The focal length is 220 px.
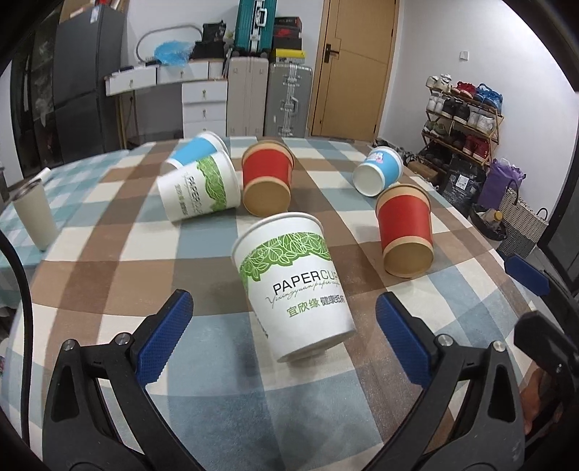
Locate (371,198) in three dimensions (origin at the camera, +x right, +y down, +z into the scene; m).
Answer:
(0.148, -0.055, 0.363)

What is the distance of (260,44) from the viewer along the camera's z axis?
1.38 m

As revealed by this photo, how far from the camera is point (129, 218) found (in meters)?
0.25

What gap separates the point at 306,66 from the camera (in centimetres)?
153.9

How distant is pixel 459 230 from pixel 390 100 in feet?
10.44

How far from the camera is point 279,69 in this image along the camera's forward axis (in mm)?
1497

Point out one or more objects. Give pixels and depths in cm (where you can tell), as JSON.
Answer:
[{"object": "grey tumbler", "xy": [34, 217]}, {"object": "checked desk", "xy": [108, 283], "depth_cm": 16.8}]

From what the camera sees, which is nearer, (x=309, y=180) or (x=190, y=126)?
(x=309, y=180)

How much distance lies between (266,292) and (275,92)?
1890 mm

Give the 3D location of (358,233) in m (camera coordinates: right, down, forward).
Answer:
(0.096, 0.005, 0.281)

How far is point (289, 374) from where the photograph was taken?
0.453 feet

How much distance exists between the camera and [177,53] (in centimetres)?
122.4

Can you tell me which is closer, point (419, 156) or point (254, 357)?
point (254, 357)

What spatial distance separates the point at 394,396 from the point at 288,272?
13.8cm

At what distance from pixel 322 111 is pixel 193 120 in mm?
1685

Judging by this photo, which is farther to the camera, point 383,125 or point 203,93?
point 383,125

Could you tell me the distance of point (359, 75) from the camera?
2273 mm

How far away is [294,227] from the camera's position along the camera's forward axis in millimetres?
152
